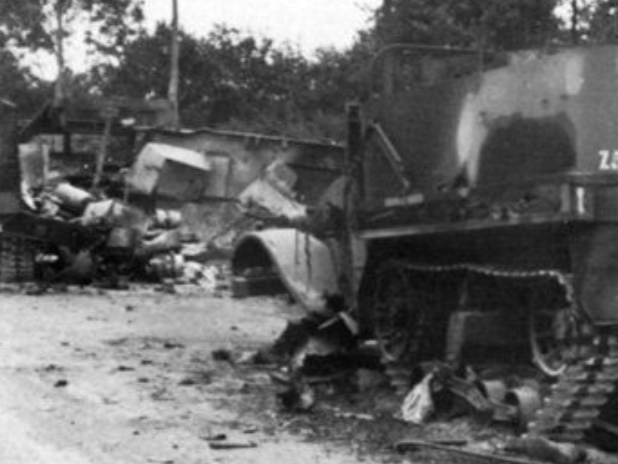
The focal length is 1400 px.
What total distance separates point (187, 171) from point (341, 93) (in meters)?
17.2

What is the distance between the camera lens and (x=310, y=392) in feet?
33.7

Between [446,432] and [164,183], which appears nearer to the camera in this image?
[446,432]

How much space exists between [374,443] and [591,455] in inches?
53.7

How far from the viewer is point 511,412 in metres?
8.62

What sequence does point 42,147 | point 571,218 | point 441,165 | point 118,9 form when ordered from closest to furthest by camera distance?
1. point 571,218
2. point 441,165
3. point 42,147
4. point 118,9

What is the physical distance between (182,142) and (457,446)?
14.8 m

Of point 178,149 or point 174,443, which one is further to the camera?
point 178,149

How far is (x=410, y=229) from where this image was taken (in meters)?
9.84

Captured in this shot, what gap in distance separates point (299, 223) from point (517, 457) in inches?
188

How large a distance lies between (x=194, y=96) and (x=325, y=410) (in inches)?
1536

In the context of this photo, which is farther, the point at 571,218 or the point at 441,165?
the point at 441,165

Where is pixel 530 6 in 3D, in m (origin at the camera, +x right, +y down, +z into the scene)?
(4.90, -5.01, 30.89)

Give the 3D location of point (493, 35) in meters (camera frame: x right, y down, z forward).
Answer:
(3.90, -4.15, 29.45)

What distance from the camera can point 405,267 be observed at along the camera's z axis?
10333 mm

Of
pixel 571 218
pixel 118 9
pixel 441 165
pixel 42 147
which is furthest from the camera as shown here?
pixel 118 9

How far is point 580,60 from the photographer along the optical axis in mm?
8196

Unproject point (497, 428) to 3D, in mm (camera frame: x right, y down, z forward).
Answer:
(1181, 1233, 8772)

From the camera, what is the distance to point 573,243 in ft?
26.7

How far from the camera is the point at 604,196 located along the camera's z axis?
317 inches

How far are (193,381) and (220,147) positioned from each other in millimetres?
11860

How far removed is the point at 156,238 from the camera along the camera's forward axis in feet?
66.5

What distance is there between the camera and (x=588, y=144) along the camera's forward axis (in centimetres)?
812
